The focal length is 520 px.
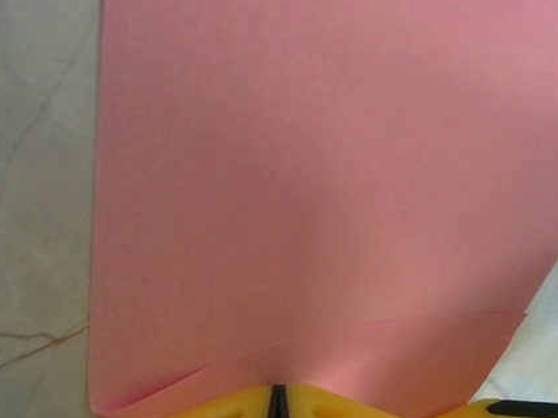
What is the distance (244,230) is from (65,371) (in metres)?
0.03

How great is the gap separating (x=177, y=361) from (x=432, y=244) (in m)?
0.06

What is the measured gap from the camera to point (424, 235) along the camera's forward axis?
10.0 cm

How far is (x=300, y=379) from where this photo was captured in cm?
9.5

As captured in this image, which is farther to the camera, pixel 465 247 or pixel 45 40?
pixel 465 247

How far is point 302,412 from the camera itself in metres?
0.08

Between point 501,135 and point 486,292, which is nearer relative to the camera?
point 501,135

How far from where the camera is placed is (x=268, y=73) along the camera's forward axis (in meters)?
0.06

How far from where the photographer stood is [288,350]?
8.9 centimetres

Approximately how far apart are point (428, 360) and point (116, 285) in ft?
0.27

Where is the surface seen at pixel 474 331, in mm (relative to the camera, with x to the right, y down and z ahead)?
(48, 30, 128)

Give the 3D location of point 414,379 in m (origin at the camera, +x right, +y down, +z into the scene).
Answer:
(0.032, 0.040, 0.120)

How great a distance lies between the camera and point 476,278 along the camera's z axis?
12.1 centimetres

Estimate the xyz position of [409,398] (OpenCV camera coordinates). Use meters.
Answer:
(0.031, 0.045, 0.123)

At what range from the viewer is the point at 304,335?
90mm

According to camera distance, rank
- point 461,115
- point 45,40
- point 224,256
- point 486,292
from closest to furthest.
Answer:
point 45,40, point 224,256, point 461,115, point 486,292

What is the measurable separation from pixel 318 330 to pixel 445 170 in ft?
0.12

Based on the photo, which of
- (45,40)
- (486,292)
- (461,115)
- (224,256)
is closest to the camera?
(45,40)

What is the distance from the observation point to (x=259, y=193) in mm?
71

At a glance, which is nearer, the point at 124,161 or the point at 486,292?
the point at 124,161

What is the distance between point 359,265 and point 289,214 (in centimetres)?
2.2

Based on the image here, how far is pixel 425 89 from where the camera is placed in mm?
84

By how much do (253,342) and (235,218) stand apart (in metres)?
0.02
